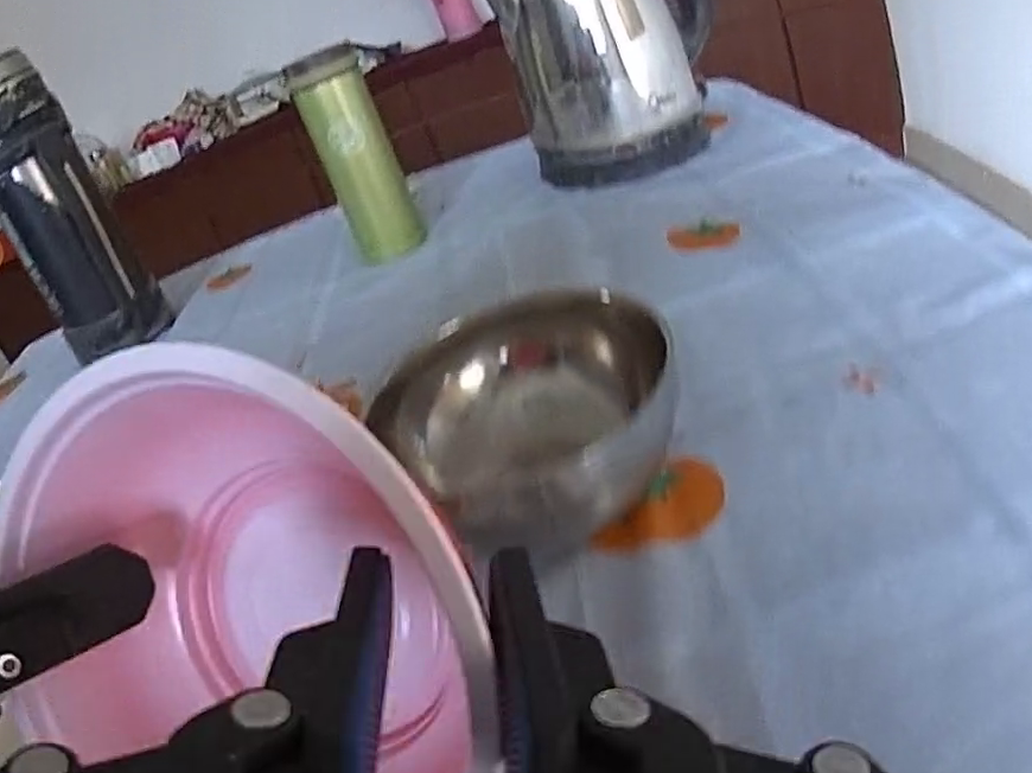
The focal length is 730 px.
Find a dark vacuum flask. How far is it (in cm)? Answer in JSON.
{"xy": [51, 195], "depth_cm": 59.8}
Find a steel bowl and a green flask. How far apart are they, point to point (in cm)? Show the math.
Steel bowl: at (537, 408), depth ≈ 29.7 cm
Green flask: at (362, 165), depth ≈ 56.9 cm
Gap across the image ≈ 21.4 cm
Depth gap = 56.9 - 29.7 = 27.2 cm
Total distance = √(gap across the image² + depth gap²) = √(21.4² + 27.2²) = 34.6 cm
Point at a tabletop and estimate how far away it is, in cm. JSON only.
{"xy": [988, 337], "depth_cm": 26.4}
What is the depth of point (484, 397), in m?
0.314
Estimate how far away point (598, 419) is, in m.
0.277
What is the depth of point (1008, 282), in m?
0.284
